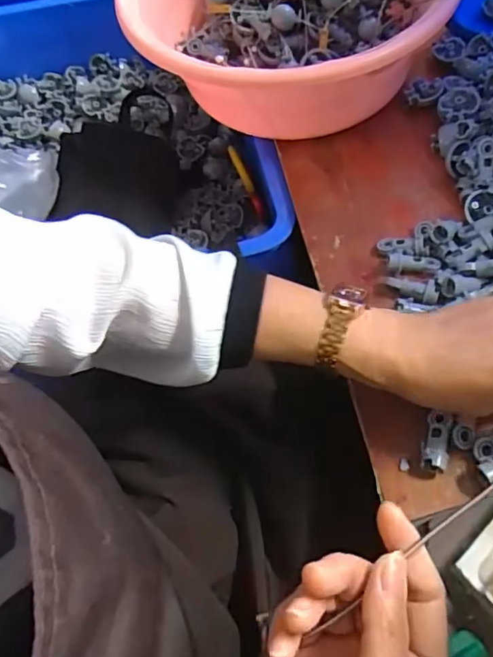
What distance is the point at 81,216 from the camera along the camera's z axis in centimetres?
36.3

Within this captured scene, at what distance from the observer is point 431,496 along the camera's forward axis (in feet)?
1.201

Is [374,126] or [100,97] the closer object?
[374,126]

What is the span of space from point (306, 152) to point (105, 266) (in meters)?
0.259

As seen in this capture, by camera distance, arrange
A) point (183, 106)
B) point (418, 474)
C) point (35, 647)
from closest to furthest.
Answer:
1. point (35, 647)
2. point (418, 474)
3. point (183, 106)

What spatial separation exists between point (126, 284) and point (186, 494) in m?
0.195

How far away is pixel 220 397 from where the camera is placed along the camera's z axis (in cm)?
48.3

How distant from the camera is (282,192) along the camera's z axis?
1.688 feet

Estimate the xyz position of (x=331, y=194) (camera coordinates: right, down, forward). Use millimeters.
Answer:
(81, -128, 489)

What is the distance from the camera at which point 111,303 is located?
13.68 inches

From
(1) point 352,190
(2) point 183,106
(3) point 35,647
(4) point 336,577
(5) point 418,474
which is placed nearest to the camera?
(3) point 35,647

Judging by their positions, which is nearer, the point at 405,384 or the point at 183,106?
the point at 405,384

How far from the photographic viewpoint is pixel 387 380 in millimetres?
333

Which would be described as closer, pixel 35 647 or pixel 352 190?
pixel 35 647

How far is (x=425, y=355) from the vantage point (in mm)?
321

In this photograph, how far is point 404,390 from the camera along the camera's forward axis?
33.3cm

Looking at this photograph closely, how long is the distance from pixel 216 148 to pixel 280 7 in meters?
0.245

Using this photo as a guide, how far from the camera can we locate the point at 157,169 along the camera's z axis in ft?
2.163

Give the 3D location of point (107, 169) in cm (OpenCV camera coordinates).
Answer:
(-17.2, -20.1, 67.2)

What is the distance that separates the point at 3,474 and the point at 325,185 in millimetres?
365

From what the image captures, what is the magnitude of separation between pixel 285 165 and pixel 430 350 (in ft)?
0.900

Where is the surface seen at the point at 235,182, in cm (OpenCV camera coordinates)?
(-1.3, -19.8, 70.2)

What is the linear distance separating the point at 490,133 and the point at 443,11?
0.385ft
